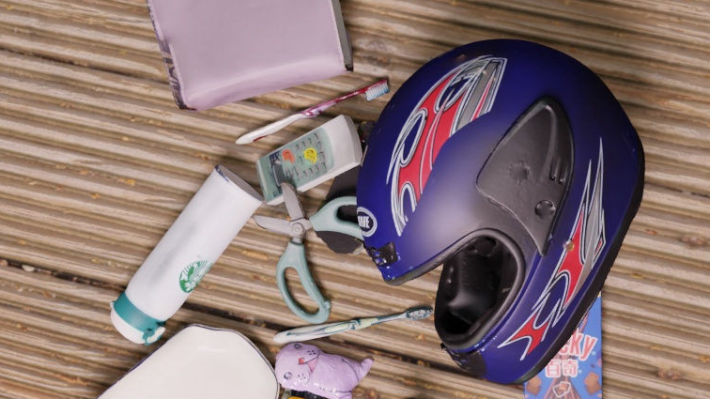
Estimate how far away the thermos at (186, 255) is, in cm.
99.6
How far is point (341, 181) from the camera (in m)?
0.947
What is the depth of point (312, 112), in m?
0.972
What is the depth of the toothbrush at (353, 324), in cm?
100.0
